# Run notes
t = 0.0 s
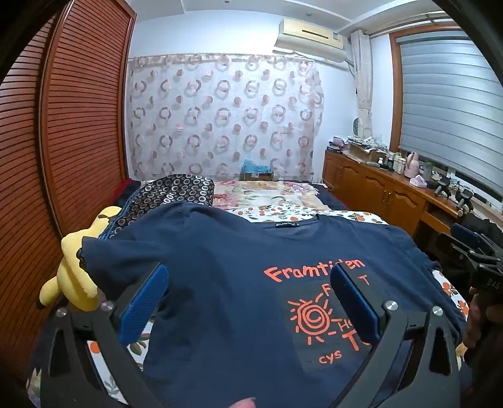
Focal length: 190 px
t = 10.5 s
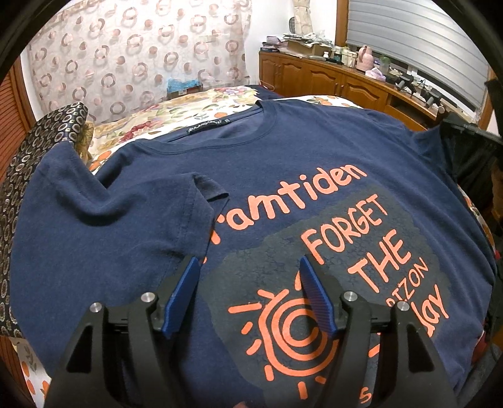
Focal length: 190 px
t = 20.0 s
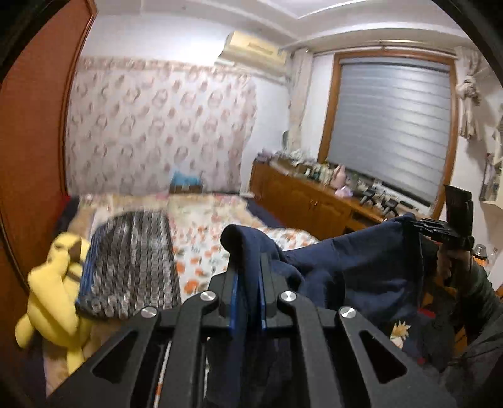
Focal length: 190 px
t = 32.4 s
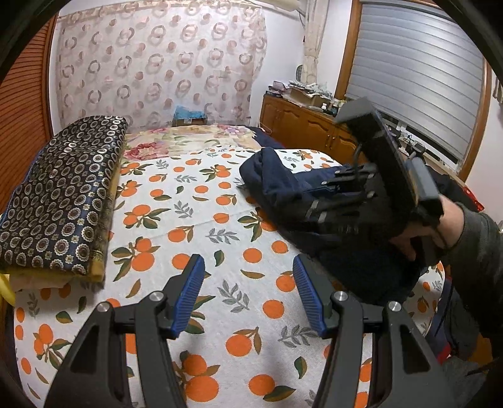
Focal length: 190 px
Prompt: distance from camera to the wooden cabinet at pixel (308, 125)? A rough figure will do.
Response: 5 feet

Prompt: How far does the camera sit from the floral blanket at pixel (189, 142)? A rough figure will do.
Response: 4 feet

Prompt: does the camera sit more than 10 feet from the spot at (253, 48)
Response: no

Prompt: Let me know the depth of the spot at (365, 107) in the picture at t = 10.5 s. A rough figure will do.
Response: 3 feet

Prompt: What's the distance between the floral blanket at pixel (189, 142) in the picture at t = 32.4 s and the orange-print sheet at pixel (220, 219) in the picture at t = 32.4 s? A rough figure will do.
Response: 3 feet

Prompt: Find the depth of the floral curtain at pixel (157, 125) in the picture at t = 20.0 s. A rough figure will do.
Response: 6 feet

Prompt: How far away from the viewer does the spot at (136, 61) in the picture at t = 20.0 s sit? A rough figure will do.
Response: 4 feet

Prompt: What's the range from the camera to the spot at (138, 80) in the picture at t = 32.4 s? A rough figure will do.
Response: 4 feet

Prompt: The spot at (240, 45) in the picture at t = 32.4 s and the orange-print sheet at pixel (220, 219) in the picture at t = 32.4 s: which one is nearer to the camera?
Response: the orange-print sheet at pixel (220, 219) in the picture at t = 32.4 s

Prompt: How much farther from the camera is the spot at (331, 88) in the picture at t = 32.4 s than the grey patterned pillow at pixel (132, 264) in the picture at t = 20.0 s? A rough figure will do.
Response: 4 feet

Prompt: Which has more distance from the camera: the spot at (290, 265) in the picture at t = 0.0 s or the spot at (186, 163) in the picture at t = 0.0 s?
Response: the spot at (186, 163) in the picture at t = 0.0 s

